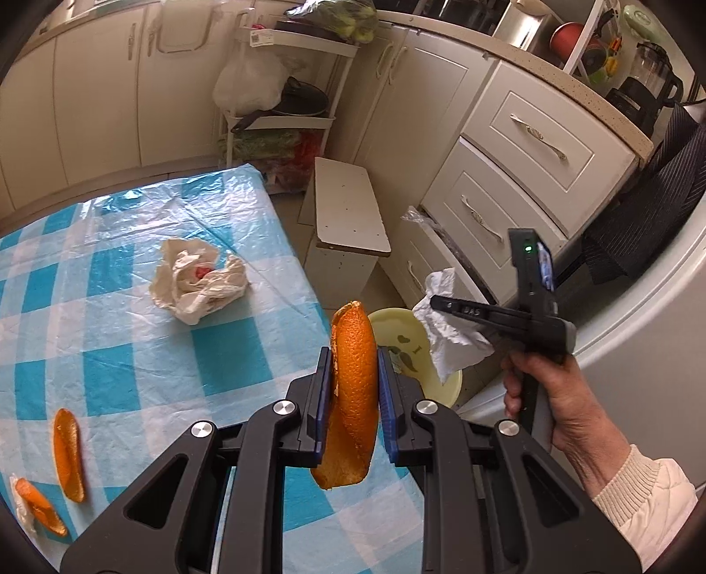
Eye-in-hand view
How far does point x=460, y=213 sit from point x=535, y=431?
[A] 51.2 centimetres
[B] 31.5 centimetres
A
Range to point x=459, y=381?
[A] 86.5 centimetres
[B] 43.6 centimetres
[C] 171.6 centimetres
B
Give me the range from the camera to point x=219, y=432.
[A] 10.7 centimetres
[B] 6.9 centimetres
B
